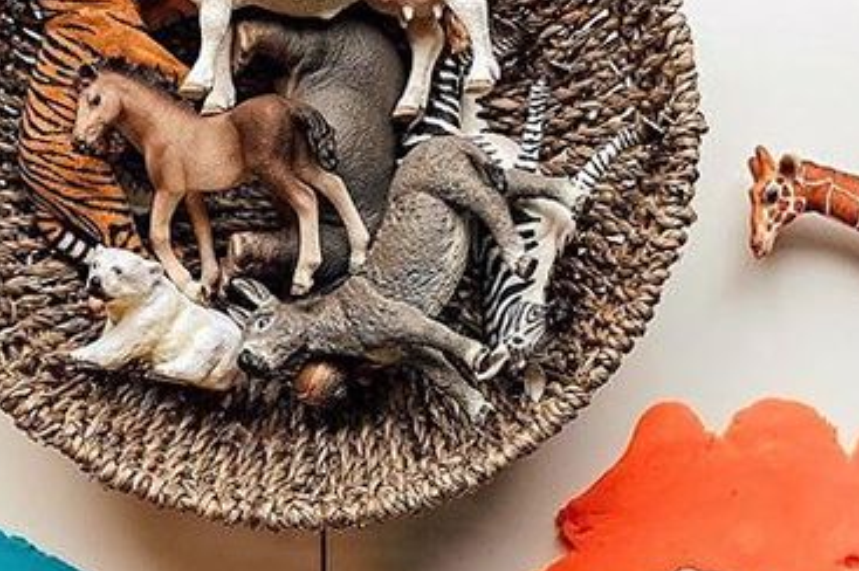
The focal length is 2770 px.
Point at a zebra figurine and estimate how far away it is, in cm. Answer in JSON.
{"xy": [532, 216], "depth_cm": 89.1}
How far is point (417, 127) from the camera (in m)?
0.918
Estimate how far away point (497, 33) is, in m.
0.918
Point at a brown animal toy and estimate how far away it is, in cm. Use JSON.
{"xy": [55, 80], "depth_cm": 90.1}
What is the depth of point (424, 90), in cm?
91.0
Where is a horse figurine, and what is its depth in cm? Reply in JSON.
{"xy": [221, 164], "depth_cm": 89.2}
